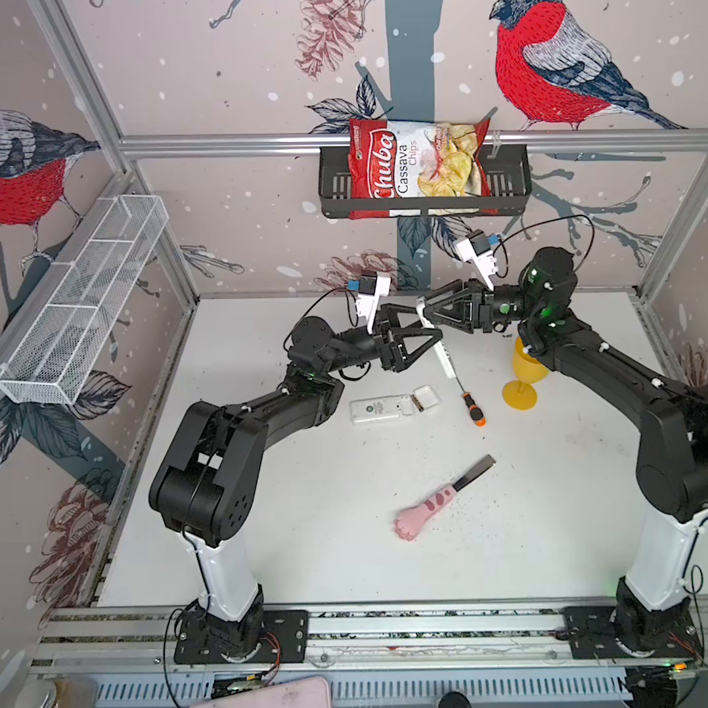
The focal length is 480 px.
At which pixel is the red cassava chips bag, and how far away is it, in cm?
(398, 169), 88.8 cm
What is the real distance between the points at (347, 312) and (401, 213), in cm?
25.1
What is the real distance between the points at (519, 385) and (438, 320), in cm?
38.4
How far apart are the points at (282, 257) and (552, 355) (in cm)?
75.5
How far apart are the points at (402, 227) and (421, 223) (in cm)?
4.5
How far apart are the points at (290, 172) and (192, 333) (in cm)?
46.0
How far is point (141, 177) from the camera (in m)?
1.010
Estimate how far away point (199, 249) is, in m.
1.174
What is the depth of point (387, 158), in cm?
88.3
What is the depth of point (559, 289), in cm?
66.1
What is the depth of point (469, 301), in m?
0.701
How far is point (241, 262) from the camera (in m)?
1.209
